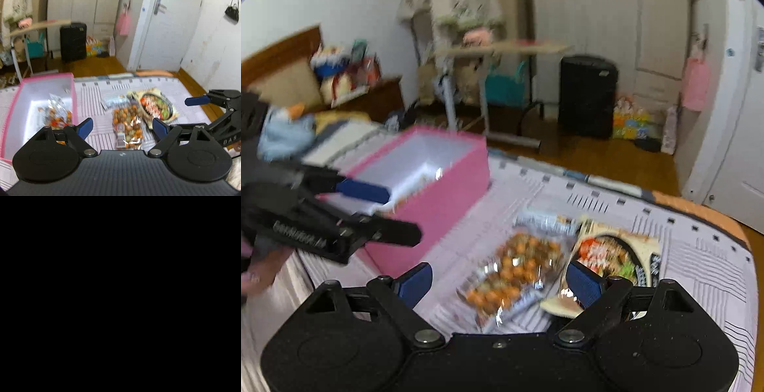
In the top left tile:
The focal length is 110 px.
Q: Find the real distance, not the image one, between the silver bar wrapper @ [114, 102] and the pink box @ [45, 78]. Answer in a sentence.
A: The real-world distance between the silver bar wrapper @ [114, 102] and the pink box @ [45, 78] is approximately 0.256 m.
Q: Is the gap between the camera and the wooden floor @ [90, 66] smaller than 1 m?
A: no
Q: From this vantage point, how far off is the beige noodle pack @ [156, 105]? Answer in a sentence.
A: Measured from the camera, the beige noodle pack @ [156, 105] is 0.370 m away.
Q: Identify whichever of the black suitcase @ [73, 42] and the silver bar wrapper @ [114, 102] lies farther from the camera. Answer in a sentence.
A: Comparing the black suitcase @ [73, 42] with the silver bar wrapper @ [114, 102], the object at greater depth is the black suitcase.
